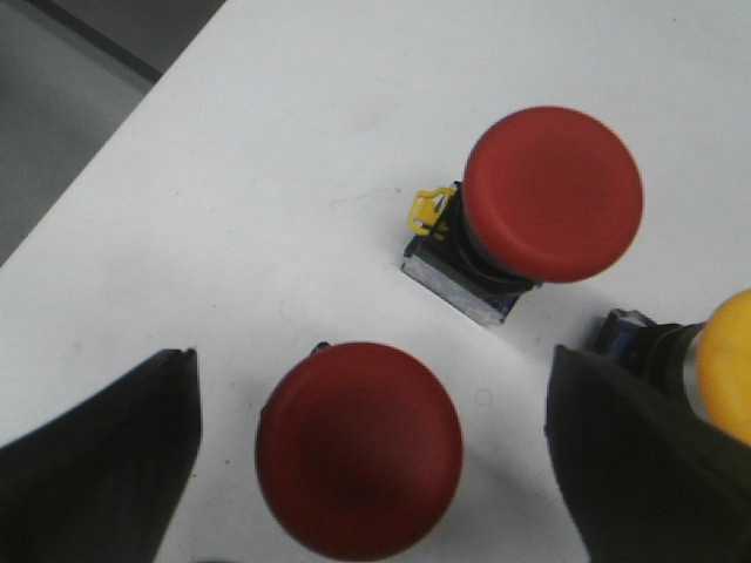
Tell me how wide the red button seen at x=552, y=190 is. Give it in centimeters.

3.8 cm

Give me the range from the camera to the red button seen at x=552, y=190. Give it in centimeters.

12.1 cm

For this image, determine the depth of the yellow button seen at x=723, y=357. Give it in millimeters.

116 mm

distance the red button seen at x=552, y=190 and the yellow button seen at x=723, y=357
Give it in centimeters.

4.7 cm

